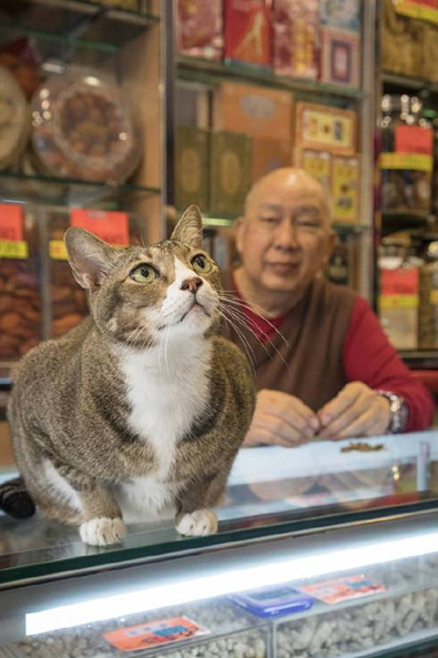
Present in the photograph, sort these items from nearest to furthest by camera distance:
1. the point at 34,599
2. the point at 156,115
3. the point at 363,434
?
the point at 34,599
the point at 363,434
the point at 156,115

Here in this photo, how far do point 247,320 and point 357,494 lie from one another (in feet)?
0.82

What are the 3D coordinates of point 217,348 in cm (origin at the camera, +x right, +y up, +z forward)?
(0, -2, 71)

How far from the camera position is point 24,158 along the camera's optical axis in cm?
208

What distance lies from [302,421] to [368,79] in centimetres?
189

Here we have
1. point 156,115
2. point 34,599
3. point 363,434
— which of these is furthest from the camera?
point 156,115

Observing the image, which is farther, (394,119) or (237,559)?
(394,119)

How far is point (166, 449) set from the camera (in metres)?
0.65

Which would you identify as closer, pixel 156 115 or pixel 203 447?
pixel 203 447

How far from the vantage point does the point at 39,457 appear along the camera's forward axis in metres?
0.71

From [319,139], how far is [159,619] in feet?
7.11

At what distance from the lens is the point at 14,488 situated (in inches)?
30.5

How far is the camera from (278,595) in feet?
2.30

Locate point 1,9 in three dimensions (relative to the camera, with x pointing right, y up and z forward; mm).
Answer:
(-615, 904, 2130)

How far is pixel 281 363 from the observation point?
1.51 meters

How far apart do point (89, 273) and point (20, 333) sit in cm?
143

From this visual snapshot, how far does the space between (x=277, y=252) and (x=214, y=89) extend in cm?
92

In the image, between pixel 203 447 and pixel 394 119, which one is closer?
pixel 203 447

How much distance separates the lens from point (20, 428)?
770 mm

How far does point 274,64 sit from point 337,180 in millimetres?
442

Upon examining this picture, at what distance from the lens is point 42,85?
2.07 m

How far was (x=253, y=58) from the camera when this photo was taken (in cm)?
248

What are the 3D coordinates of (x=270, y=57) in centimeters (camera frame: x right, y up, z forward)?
(17, 91, 252)
